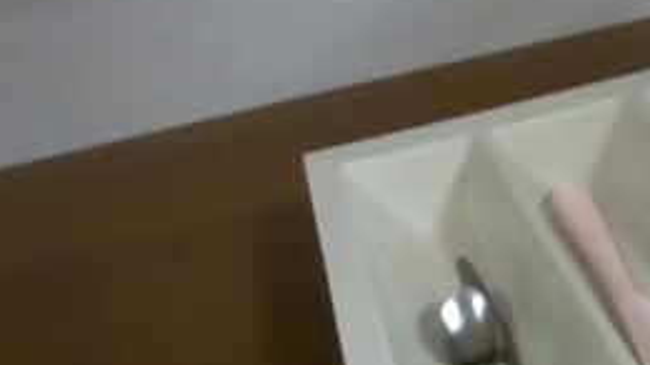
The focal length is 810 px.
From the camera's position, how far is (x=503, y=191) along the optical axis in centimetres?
38.7

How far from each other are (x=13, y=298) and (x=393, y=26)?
32.5 centimetres

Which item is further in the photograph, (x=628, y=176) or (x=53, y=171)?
(x=53, y=171)

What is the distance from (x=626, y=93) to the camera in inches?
16.59

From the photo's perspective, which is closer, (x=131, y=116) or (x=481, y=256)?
(x=481, y=256)

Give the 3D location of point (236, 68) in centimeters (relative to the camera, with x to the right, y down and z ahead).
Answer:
(-6.5, -8.5, 62.1)

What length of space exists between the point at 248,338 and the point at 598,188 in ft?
0.659

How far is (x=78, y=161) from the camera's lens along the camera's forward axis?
622mm

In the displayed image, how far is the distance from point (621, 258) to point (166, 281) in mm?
243

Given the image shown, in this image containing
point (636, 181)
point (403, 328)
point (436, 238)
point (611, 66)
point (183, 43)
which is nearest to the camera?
point (403, 328)

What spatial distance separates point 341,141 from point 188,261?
145 millimetres

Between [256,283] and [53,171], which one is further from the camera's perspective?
[53,171]

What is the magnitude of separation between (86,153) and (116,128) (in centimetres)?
2.9

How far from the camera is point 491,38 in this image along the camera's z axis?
2.051 ft

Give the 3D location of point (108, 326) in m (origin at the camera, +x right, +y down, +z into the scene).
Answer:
(-0.112, 0.076, 0.433)

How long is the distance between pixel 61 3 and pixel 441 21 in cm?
27.3

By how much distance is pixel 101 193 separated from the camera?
569mm

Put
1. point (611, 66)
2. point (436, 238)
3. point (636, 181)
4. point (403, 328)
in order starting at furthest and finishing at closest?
point (611, 66), point (436, 238), point (636, 181), point (403, 328)

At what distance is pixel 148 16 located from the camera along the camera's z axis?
0.599m

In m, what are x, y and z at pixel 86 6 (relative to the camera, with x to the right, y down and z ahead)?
(-0.166, -0.124, 0.592)

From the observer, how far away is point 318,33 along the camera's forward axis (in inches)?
24.15

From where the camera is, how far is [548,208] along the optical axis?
42.5 centimetres

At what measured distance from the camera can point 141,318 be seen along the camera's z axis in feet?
1.421
